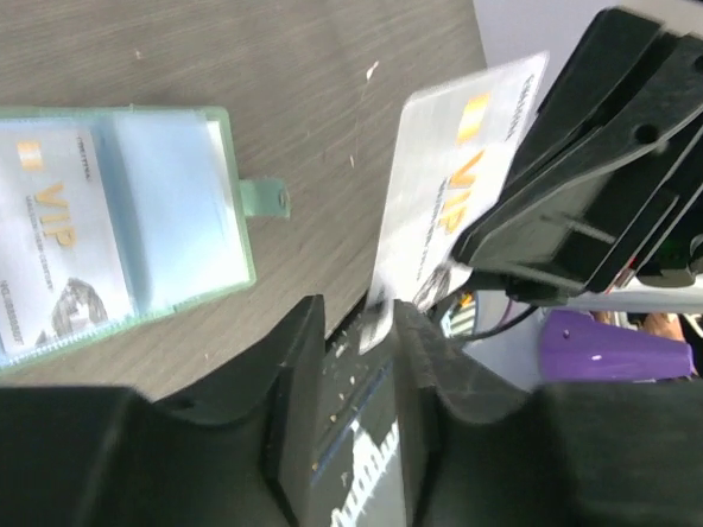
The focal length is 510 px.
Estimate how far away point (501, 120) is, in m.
0.14
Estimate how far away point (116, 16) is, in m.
0.25
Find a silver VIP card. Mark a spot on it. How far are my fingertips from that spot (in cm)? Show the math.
Where the fingertips would meet: at (353, 306), depth: about 14.9 cm
Silver VIP card: at (26, 165), depth: about 20.2 cm
Forward = object depth - fingertip depth = 20.2 - 14.9 = 5.3 cm
Right of the fingertips: about -13.1 cm
Down from the fingertips: about -4.9 cm
Total distance = sqrt(forward^2 + right^2 + down^2) = sqrt(5.3^2 + (-13.1)^2 + (-4.9)^2) = 15.0 cm
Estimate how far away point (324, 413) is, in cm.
36.8
